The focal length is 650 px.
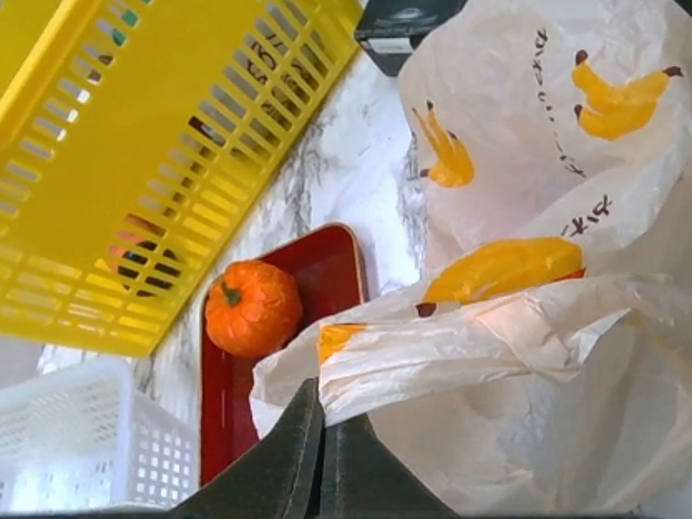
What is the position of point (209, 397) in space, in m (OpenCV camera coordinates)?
(-0.112, 0.114, 0.533)

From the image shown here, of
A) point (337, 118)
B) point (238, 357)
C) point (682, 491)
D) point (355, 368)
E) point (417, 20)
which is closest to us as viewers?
point (355, 368)

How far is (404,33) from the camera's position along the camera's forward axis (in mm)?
506

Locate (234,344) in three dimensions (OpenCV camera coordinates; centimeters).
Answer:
(-8.4, 6.5, 49.4)

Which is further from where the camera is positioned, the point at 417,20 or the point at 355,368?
the point at 417,20

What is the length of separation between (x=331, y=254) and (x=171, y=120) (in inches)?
6.32

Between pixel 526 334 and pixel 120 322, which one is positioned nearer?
pixel 526 334

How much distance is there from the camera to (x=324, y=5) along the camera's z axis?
0.556 metres

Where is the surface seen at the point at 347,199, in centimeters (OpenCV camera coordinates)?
(0.2, -4.9, 54.8)

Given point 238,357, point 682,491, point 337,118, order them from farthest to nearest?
point 337,118 > point 238,357 > point 682,491

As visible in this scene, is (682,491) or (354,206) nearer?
(682,491)

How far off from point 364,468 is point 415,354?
1.46 inches

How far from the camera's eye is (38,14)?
67.9cm

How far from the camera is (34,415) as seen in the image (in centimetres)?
56.5

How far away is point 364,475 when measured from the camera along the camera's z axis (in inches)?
3.50

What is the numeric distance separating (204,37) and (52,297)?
0.234 m

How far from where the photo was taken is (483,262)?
228 mm

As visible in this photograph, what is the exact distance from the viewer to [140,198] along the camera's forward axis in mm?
528

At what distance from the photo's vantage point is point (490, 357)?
0.126 meters

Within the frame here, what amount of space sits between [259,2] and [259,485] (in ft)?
1.606

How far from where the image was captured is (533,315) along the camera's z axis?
0.130 m

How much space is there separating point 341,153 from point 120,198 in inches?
7.35

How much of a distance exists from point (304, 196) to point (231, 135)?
0.080m
